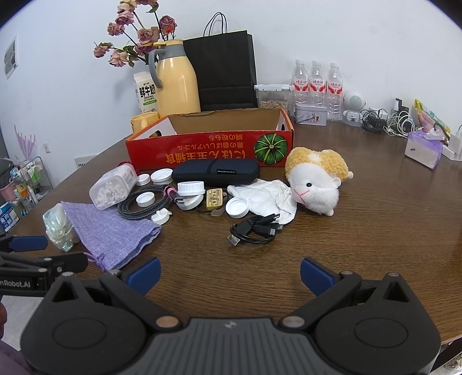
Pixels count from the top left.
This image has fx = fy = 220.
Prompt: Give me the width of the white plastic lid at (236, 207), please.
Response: Approx. 3.0 centimetres

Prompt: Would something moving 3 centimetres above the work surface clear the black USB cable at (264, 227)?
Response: Yes

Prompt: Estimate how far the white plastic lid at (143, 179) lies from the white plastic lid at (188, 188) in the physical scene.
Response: Approx. 13.2 centimetres

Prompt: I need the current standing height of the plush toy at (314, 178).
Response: Approx. 5.7 centimetres

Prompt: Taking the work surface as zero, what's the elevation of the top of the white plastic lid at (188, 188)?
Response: Approx. 3.3 centimetres

